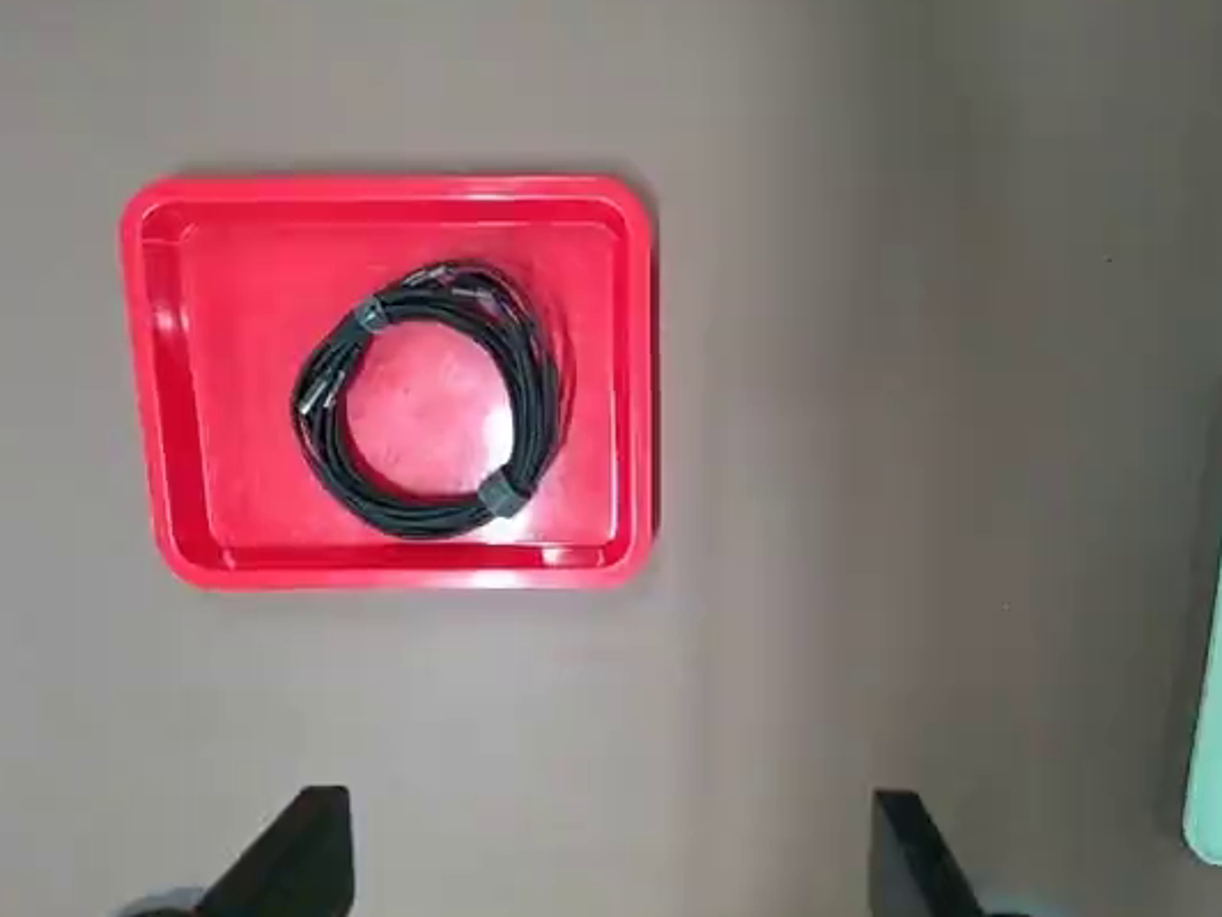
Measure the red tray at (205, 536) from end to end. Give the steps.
Physical span ~ 33.6 cm
Edges: (135, 384), (657, 377)
Apparent span = sqrt((657 - 135)**2 + (384 - 377)**2) = 522 px
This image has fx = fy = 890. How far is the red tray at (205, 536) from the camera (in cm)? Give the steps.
Distance from the camera = focal length * physical span / apparent span = 890 * 33.6 / 522 = 57.3 cm
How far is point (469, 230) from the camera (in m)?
0.583
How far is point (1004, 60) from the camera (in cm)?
56.7
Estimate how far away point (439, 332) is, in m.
0.595
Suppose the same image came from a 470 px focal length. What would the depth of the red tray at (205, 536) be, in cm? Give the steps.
Distance from the camera = focal length * physical span / apparent span = 470 * 33.6 / 522 = 30.3 cm
